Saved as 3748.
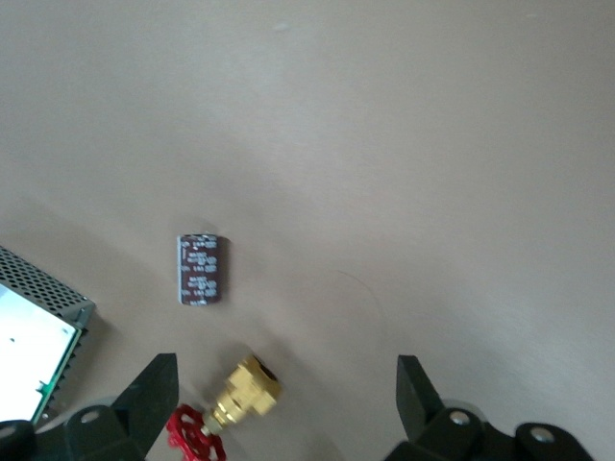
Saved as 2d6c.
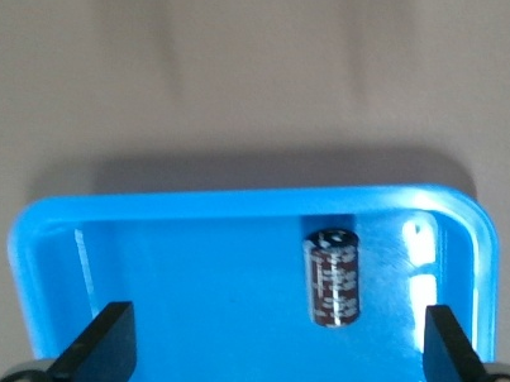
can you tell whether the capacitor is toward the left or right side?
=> right
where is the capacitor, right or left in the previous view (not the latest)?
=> left
